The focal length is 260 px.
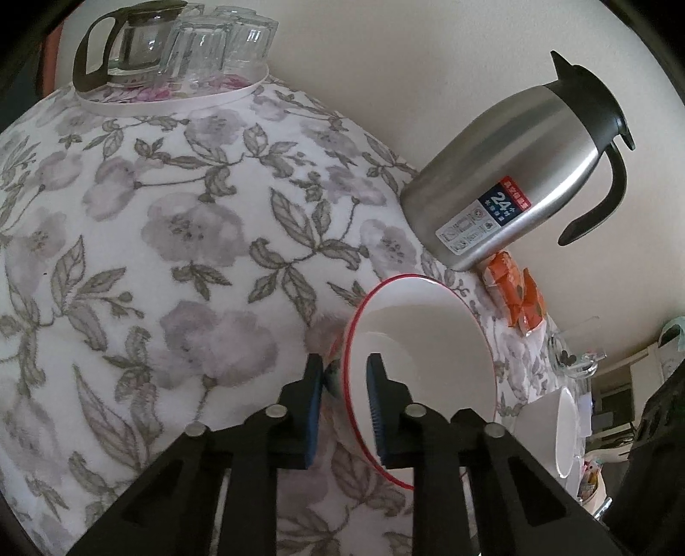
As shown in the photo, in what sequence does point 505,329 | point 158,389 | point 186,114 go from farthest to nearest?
point 505,329 → point 186,114 → point 158,389

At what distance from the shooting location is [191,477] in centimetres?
4.8

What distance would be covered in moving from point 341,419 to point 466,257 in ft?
0.720

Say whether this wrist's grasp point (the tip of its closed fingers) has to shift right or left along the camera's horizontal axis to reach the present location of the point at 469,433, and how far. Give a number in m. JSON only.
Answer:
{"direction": "right", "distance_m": 0.041}

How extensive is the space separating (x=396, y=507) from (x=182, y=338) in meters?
0.177

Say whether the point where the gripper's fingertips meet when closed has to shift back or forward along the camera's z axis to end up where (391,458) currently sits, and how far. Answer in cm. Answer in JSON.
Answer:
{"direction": "back", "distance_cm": 6.6}

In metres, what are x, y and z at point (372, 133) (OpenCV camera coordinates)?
(0.046, -0.237, 0.333)

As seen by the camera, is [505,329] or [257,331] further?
[505,329]

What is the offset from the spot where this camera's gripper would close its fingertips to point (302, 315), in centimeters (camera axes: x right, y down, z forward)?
(-2.5, -2.1, 3.3)

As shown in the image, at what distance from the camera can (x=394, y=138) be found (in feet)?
1.081

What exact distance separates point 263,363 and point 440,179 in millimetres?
221

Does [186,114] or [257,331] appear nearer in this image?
[257,331]

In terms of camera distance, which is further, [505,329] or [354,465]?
[505,329]

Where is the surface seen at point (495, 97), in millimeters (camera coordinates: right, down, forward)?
(207, -265, 232)

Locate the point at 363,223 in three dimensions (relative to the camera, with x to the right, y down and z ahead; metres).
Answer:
(0.019, -0.064, 0.229)

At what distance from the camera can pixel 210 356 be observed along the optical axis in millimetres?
126

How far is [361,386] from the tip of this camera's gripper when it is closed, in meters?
0.042

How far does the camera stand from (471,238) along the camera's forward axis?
23.0cm

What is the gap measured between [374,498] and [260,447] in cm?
12.4

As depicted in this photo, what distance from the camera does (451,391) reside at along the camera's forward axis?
0.159m

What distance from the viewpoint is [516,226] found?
0.204 m

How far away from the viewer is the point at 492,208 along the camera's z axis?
197 mm

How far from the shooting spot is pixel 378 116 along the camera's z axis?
314mm

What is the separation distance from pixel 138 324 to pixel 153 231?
0.204 ft

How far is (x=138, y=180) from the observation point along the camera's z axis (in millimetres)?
137

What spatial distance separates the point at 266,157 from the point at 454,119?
26.6 centimetres

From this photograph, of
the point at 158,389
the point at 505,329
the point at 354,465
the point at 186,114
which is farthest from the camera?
the point at 505,329
